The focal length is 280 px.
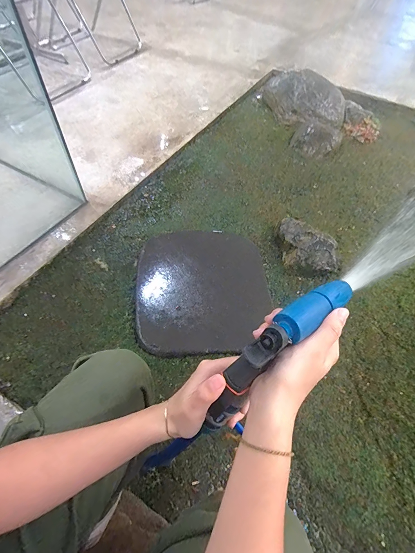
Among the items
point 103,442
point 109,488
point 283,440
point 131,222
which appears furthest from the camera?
point 131,222

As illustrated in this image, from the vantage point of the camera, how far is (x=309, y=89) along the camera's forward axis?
4.633 ft

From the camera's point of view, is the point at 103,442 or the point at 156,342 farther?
the point at 156,342

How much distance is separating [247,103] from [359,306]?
4.483 feet

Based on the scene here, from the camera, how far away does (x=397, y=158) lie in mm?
1312

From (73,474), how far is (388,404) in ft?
2.393

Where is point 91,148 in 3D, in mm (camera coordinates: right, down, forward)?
(-541, -594, 1296)

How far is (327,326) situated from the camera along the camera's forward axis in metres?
0.245

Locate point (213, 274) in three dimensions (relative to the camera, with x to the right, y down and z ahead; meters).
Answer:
(0.022, -0.007, 0.940)

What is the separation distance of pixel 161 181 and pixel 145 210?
0.608 feet

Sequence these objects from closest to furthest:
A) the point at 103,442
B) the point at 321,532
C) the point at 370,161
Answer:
the point at 103,442, the point at 321,532, the point at 370,161

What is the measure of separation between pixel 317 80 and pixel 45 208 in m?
1.445

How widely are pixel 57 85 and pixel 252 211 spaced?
143.6cm

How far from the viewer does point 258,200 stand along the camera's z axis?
1.161 meters

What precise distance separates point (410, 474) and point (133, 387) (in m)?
0.685

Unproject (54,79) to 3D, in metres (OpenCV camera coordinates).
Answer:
(-0.875, -1.131, 1.598)

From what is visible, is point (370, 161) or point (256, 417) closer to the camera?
point (256, 417)

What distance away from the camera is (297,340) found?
9.42 inches

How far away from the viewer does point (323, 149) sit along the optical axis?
1.323 metres

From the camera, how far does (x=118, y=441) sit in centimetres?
29.0

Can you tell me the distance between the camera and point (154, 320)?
850 millimetres

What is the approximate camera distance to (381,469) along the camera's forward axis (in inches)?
25.57

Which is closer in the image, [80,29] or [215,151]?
[215,151]
